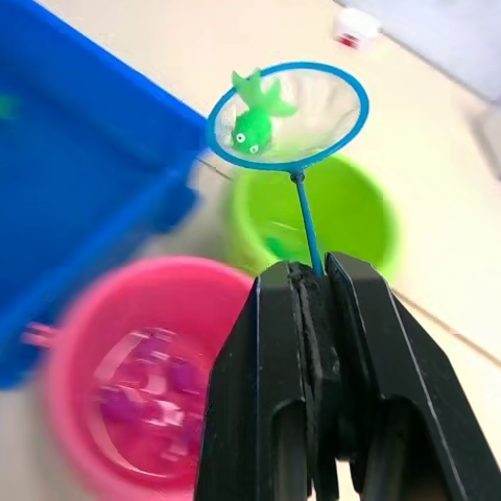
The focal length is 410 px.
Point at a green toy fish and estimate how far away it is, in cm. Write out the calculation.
Position in the image: (254, 129)
Endpoints: (243, 112), (293, 112)
Apparent size = 293 - 243 = 50 px
Actual size: about 2.5 cm
Depth = focal length * actual size / apparent size = 410 * 2.5 / 50 = 20.5 cm
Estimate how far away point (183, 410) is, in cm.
22.7
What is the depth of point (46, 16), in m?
0.282
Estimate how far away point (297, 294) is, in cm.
7.5
